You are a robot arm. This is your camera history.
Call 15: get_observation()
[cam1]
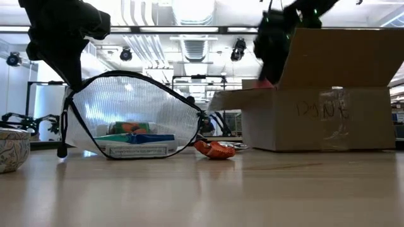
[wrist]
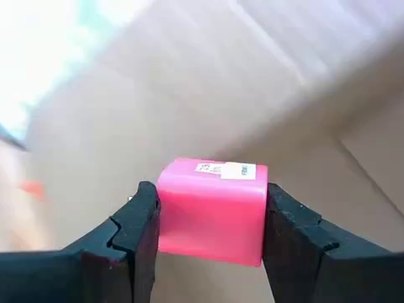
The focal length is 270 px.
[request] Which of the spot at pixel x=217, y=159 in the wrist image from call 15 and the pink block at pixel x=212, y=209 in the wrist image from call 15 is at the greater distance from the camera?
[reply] spot at pixel x=217, y=159 in the wrist image from call 15
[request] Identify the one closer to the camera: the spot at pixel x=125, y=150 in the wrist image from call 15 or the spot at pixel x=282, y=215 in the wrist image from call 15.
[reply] spot at pixel x=282, y=215 in the wrist image from call 15
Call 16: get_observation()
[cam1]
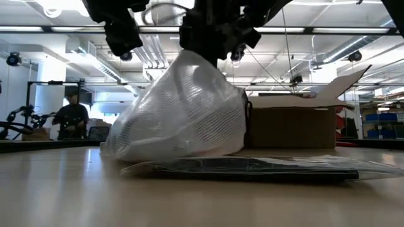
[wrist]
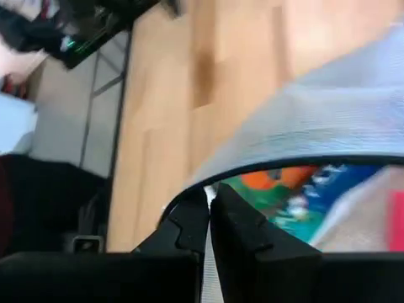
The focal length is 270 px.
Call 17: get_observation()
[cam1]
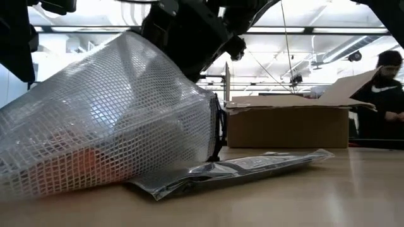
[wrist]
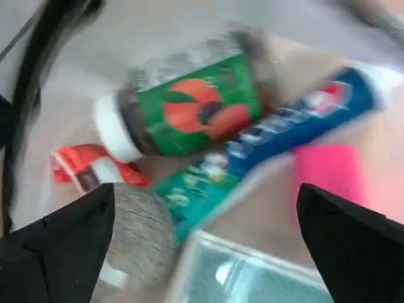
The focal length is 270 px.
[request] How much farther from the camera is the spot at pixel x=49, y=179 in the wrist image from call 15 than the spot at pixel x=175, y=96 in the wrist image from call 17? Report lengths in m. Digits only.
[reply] 0.173
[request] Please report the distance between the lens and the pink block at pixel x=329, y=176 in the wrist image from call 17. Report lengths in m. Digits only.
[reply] 0.172
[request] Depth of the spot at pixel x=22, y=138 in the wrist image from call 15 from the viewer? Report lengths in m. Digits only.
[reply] 0.375
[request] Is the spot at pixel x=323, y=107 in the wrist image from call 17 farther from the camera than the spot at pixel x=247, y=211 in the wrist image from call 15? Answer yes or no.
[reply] Yes.
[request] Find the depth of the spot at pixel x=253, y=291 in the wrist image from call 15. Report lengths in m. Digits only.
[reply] 0.247
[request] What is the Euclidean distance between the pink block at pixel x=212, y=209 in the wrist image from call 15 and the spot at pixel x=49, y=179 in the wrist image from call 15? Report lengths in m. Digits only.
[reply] 0.323
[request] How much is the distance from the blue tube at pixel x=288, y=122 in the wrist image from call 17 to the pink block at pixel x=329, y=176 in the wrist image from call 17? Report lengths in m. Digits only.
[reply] 0.041
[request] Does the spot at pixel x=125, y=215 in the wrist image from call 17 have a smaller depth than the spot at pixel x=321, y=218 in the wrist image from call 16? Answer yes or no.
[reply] Yes.
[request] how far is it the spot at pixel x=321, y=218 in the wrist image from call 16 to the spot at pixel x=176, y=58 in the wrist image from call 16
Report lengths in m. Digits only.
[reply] 0.307
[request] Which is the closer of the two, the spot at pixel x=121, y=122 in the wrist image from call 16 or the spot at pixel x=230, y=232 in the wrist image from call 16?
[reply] spot at pixel x=230, y=232 in the wrist image from call 16
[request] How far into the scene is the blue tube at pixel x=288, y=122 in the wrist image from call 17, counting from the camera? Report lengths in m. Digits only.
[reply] 0.178
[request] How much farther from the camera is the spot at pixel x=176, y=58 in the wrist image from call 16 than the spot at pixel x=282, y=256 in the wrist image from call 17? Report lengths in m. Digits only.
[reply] 0.243
